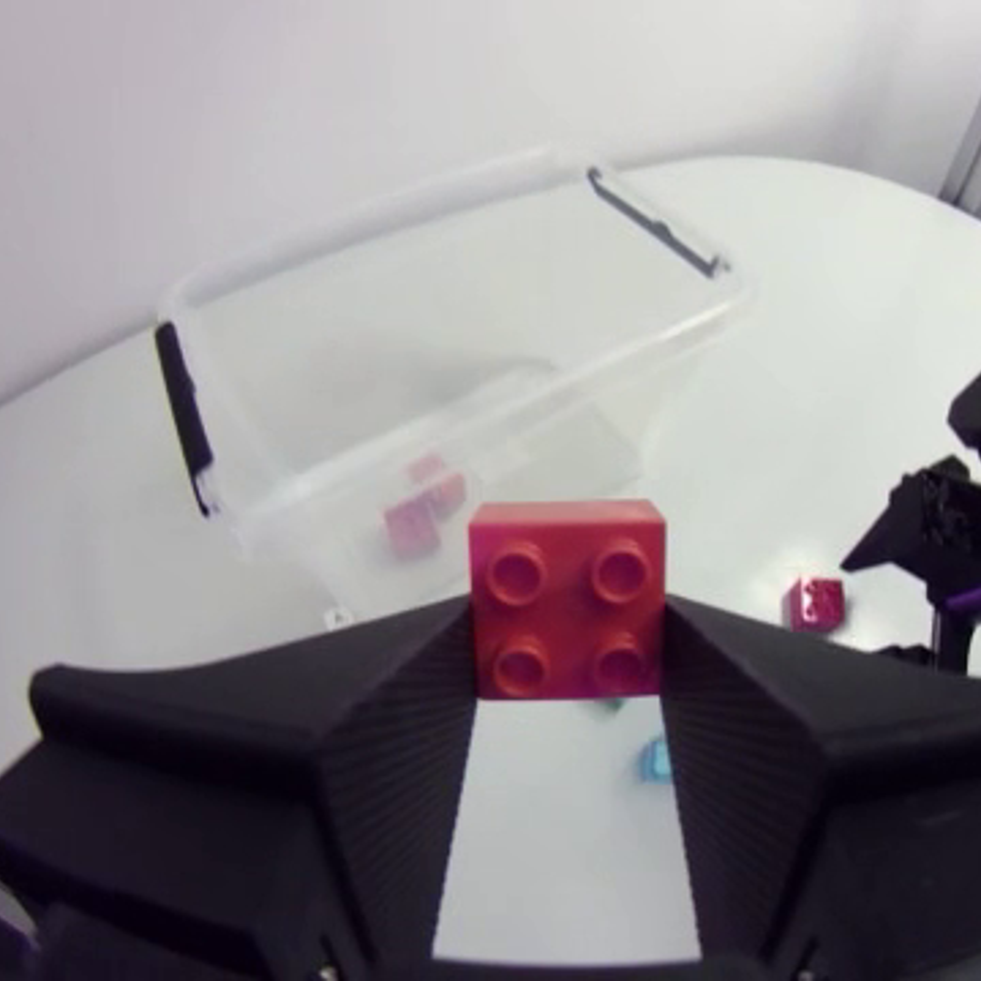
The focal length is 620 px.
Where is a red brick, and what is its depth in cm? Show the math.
Pixel: (570, 592)
Edge pixels: (472, 600), (663, 600)
Size in the image = 663 - 472 = 191 px
Actual size: about 3.1 cm
Distance from the camera = focal length * actual size / size in the image = 620 * 3.1 / 191 = 10.1 cm
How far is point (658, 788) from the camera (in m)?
0.312
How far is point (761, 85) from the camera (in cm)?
72.0
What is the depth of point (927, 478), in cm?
32.2
